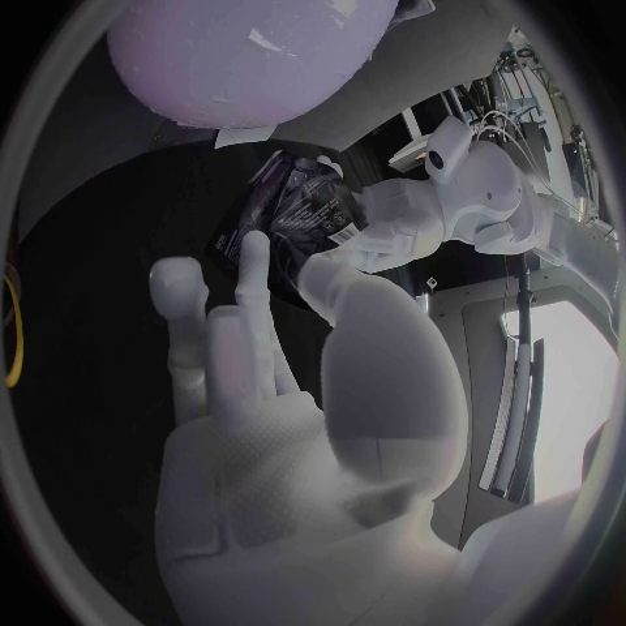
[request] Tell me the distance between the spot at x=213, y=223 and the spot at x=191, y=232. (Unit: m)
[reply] 0.08 meters
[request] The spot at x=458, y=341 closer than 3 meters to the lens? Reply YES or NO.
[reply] YES
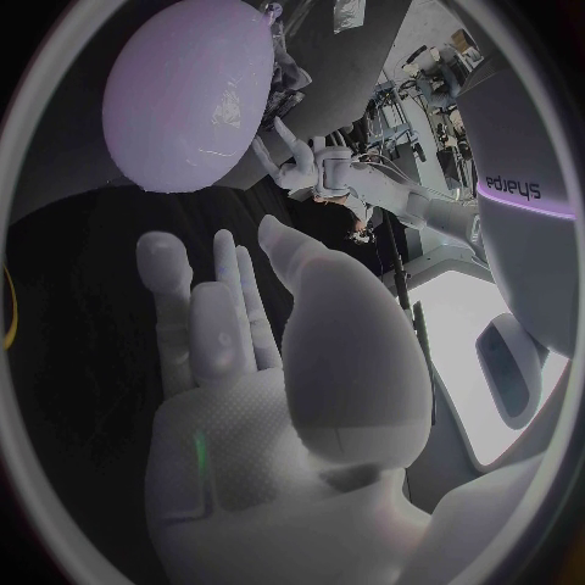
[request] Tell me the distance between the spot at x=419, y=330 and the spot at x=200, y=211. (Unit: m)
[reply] 1.17 meters
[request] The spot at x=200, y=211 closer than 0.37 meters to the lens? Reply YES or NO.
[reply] NO
